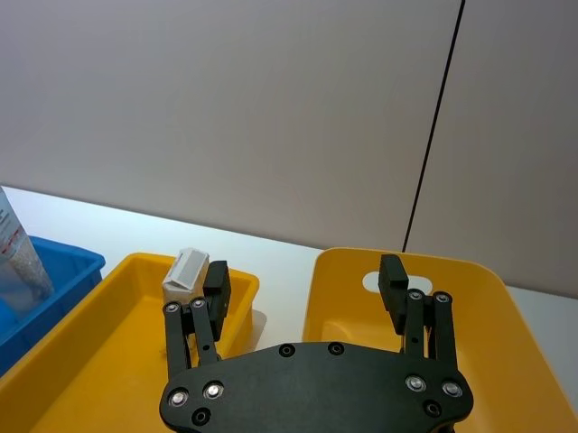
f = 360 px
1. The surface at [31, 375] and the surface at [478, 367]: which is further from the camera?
the surface at [478, 367]
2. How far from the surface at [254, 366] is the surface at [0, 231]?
around 368 mm
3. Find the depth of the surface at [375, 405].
around 98 mm
